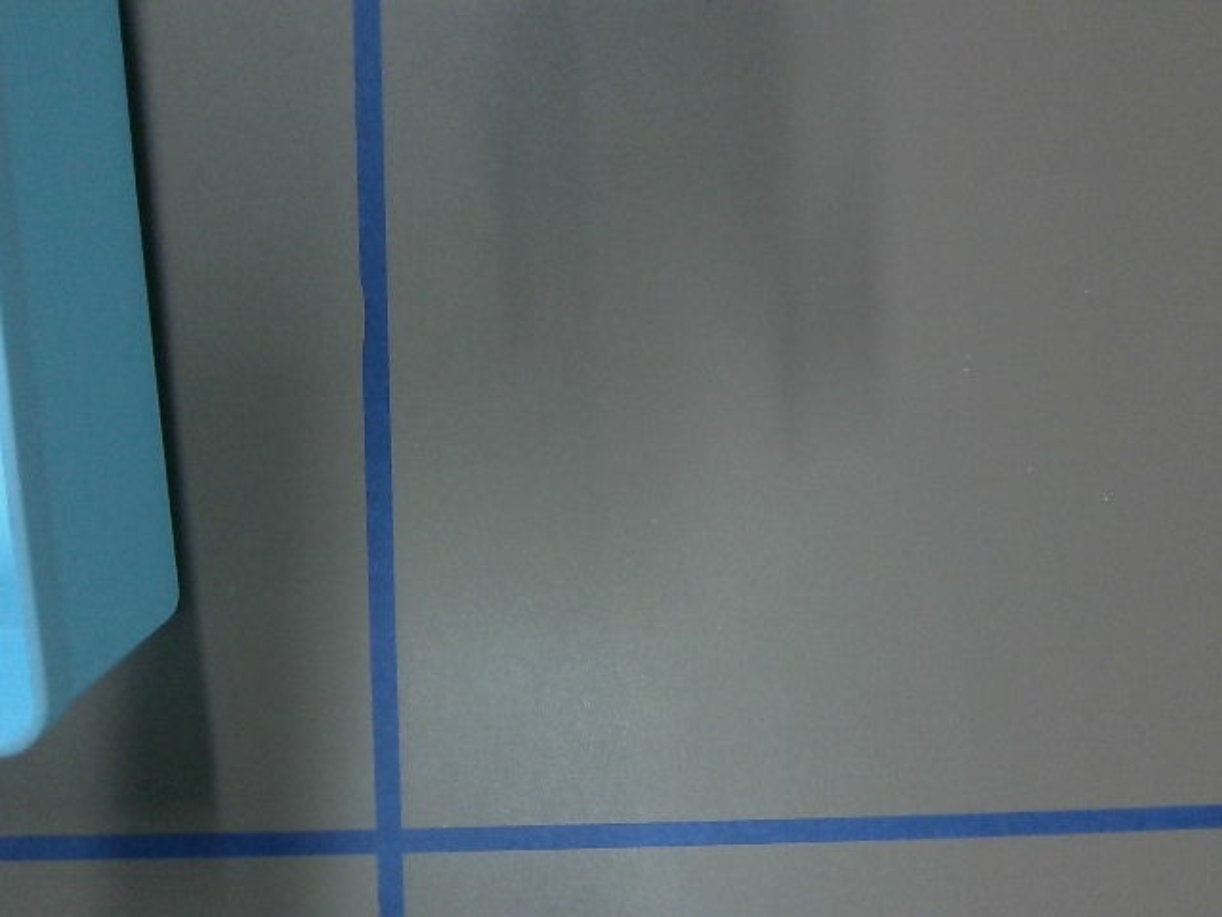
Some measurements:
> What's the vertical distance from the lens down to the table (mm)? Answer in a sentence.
The camera is at 335mm.
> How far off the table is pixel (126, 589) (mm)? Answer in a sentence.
Its height is 43mm.
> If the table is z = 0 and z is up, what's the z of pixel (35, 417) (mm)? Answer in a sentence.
Its height is 86mm.
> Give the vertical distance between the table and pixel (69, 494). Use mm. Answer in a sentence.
Its height is 74mm.
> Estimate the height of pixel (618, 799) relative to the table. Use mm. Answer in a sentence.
It's 0mm up.
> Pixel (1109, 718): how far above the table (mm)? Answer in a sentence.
Its height is 0mm.
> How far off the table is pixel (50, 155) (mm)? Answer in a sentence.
It's 60mm up.
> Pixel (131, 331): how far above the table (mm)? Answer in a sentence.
Its height is 20mm.
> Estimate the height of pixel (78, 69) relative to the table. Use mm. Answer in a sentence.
It's 37mm up.
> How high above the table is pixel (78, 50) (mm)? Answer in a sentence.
Its height is 36mm.
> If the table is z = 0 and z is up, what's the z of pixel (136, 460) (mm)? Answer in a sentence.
It's 28mm up.
